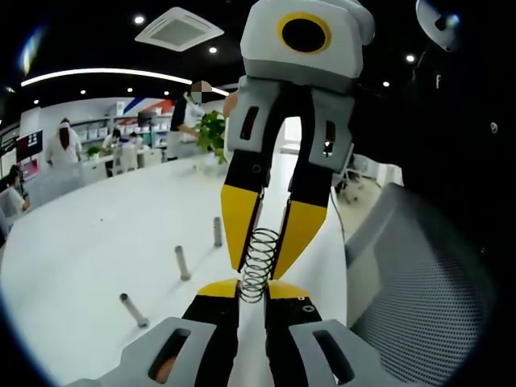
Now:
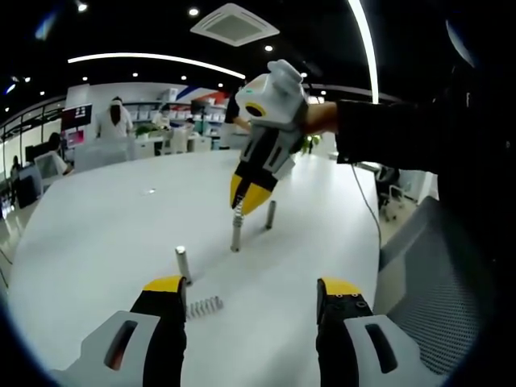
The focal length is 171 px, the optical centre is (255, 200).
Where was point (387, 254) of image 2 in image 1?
[353, 249]
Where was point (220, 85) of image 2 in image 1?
[166, 93]
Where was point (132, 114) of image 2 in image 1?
[81, 134]
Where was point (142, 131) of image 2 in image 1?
[92, 152]
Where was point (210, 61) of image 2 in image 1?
[155, 70]
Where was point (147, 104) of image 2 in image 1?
[95, 122]
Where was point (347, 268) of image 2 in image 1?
[311, 275]
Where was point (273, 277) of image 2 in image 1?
hidden
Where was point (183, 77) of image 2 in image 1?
[129, 89]
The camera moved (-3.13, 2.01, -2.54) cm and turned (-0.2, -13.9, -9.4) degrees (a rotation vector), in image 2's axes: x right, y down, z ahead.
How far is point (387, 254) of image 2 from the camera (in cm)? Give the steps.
In image 1: (353, 249)
Lens distortion: too large to triangulate
Estimated depth: about 27.4 cm
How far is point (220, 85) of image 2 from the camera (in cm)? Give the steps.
In image 1: (166, 93)
Lens distortion: too large to triangulate
Estimated depth: about 432.8 cm
